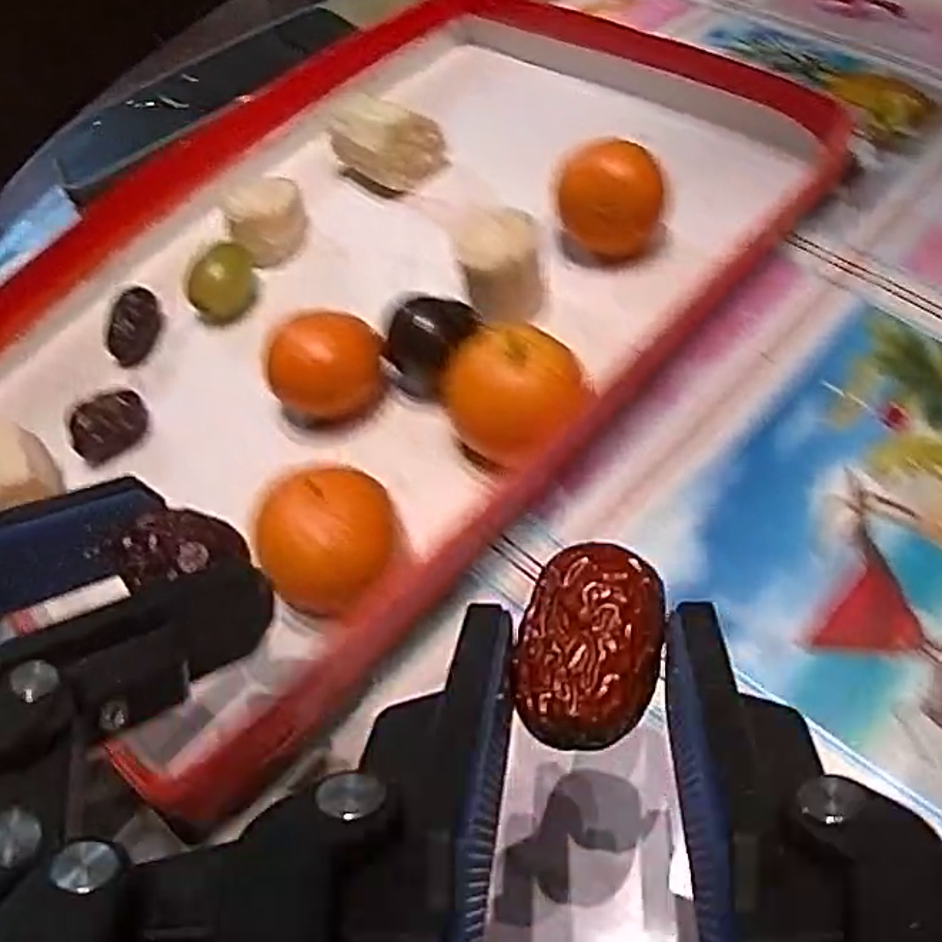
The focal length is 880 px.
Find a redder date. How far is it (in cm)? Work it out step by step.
Location: (588, 647)
Edges: (520, 629), (658, 665)
Span in pixels = √((658 − 520)² + (665 − 629)²) = 143 px
Physical span ≈ 1.9 cm
Depth = focal length × physical span / span in pixels = 880 × 1.9 / 143 = 11.7 cm
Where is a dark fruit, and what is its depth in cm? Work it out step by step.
Location: (430, 331)
Edges: (396, 383), (448, 299)
Span in pixels = √((448 − 396)² + (383 − 299)²) = 99 px
Physical span ≈ 2.7 cm
Depth = focal length × physical span / span in pixels = 880 × 2.7 / 99 = 24.0 cm
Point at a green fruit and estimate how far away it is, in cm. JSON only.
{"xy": [223, 280], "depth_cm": 26.6}
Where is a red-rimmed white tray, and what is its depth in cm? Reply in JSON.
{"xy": [517, 80], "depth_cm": 35.8}
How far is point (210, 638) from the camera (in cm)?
12.6
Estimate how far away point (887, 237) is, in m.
0.284
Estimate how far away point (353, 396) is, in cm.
23.2
